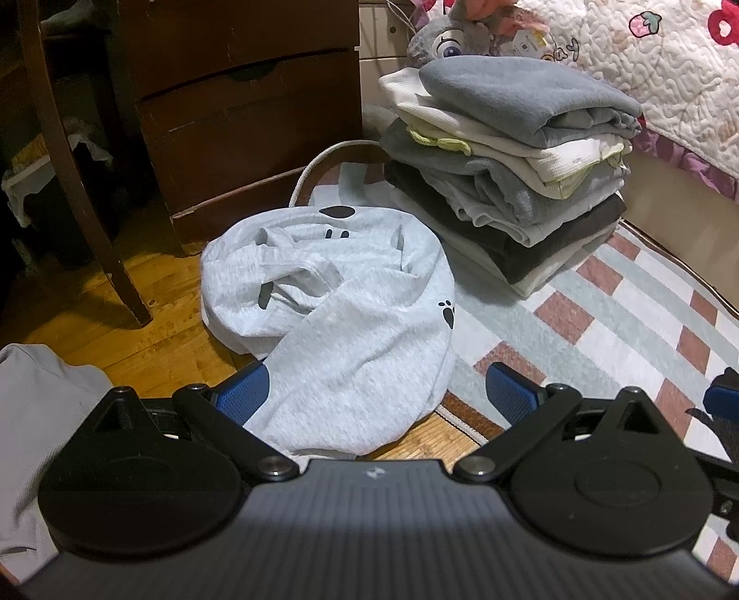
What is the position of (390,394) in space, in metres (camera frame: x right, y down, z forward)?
(0.012, 0.090, 0.307)

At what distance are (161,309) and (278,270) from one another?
241mm

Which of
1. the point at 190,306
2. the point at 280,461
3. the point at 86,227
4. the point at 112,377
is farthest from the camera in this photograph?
the point at 190,306

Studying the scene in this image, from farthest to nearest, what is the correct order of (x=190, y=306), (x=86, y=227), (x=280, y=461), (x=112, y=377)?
(x=190, y=306) > (x=112, y=377) > (x=86, y=227) > (x=280, y=461)

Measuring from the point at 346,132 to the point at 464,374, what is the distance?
437 mm

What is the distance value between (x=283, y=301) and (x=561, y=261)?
38.5 centimetres

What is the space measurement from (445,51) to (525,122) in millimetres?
445

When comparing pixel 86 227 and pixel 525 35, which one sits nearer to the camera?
pixel 86 227

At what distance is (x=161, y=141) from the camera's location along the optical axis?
378 millimetres

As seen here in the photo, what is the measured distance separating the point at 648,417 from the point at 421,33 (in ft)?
2.570

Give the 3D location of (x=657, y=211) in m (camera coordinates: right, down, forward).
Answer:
(0.575, -0.173, 0.517)

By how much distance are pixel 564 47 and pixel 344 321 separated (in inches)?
27.45

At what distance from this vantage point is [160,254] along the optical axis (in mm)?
535

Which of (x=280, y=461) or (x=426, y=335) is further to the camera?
(x=426, y=335)

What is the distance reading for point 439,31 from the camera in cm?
55.2

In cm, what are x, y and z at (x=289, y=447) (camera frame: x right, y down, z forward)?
(-7.9, 13.6, 28.1)

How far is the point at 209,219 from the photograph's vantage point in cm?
50.3

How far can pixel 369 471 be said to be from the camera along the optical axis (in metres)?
0.062

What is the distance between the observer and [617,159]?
0.419 metres

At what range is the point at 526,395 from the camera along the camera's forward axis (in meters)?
0.100

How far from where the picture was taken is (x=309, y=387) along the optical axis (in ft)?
1.018

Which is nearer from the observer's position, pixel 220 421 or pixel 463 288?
pixel 220 421

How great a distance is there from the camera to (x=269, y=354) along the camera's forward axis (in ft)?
1.131
